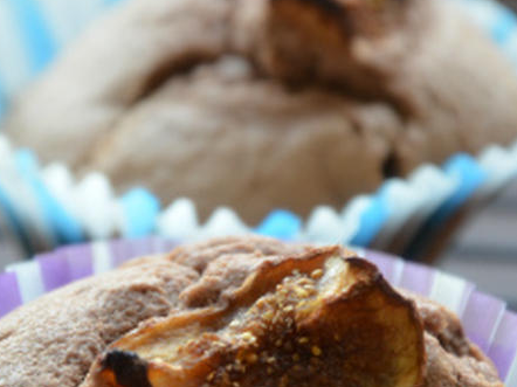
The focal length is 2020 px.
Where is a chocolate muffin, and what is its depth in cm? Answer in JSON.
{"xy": [278, 78], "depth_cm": 22.1}
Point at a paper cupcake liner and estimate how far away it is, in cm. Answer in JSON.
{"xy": [88, 205], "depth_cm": 20.9}
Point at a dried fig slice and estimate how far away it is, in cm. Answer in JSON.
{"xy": [273, 356], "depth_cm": 16.7}
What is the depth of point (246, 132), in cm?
21.6
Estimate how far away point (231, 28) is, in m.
0.225
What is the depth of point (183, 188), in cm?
21.4
